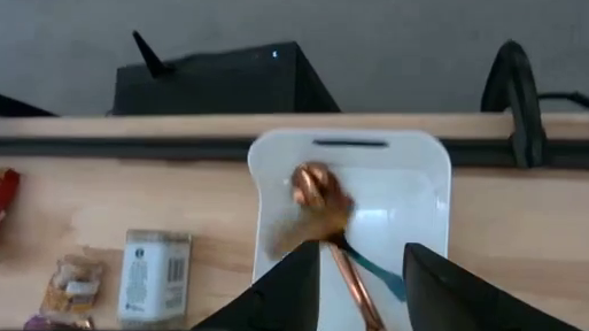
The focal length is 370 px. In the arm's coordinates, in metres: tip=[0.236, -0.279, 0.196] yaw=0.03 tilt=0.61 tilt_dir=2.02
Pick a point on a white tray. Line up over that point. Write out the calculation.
White tray: at (395, 175)
Going straight down, the gripper lands at: (410, 263)
Error right in the picture ≈ -0.010 m
Error up in the picture ≈ 0.072 m
Picture right, in the arm's axes = (cos(yaw), sin(yaw)) = (cos(0.03), sin(0.03)) = (1.000, 0.030)
Picture up, in the arm's axes = (-sin(yaw), cos(yaw)) = (-0.030, 1.000)
Move = error right × picture right + error up × picture up = -0.010 × (1.000, 0.030) + 0.072 × (-0.030, 1.000) = (-0.012, 0.072) m
Goal = tip + move = (0.236, -0.279) + (-0.012, 0.072) = (0.224, -0.207) m
Distance to move = √((-0.012)² + 0.072²) = 0.073 m
Already lined up (within 0.02 m)? 0.073 ≥ 0.02, so no
